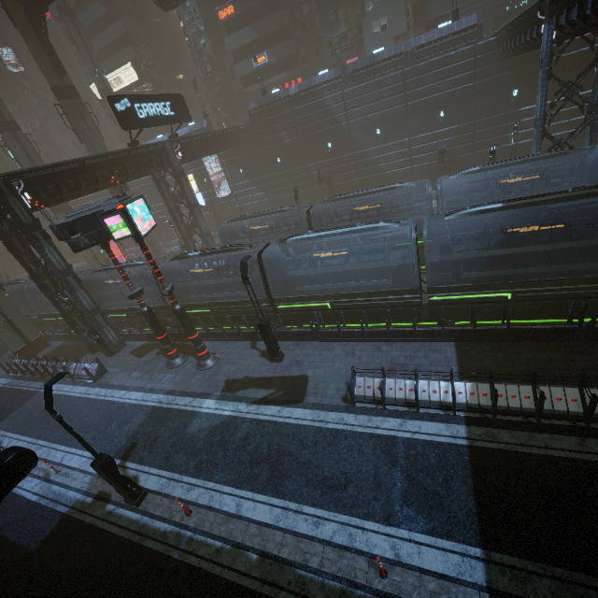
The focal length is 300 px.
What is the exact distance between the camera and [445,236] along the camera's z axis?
18969 millimetres

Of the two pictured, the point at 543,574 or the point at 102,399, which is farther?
the point at 102,399

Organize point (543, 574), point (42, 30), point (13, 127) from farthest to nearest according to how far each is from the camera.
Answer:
point (13, 127), point (42, 30), point (543, 574)

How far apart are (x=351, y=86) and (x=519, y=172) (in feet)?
62.8

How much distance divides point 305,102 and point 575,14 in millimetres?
25789

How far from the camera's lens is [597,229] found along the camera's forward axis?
12.2 meters

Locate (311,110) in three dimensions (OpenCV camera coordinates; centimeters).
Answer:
(139, -2072, 3291)

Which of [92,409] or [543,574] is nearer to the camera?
[543,574]

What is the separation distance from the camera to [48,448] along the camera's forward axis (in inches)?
586

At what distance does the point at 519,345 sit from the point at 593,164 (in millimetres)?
12408

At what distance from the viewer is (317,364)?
14.7 m

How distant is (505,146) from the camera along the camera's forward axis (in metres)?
29.3

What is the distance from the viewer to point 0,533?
38.0ft

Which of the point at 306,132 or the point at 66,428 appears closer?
the point at 66,428

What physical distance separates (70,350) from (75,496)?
51.0 feet

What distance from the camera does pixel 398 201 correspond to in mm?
33781

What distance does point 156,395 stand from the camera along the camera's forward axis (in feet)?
52.9

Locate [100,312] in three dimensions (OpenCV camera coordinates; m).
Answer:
(-13.58, 0.93, 20.45)

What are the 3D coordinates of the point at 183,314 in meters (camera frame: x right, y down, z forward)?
(-6.05, 0.81, 15.68)

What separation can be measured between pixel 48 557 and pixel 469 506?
45.3 feet

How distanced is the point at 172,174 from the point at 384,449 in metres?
28.1

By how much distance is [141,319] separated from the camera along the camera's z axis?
23.0m

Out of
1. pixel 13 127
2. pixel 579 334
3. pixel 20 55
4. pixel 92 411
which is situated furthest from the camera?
pixel 20 55
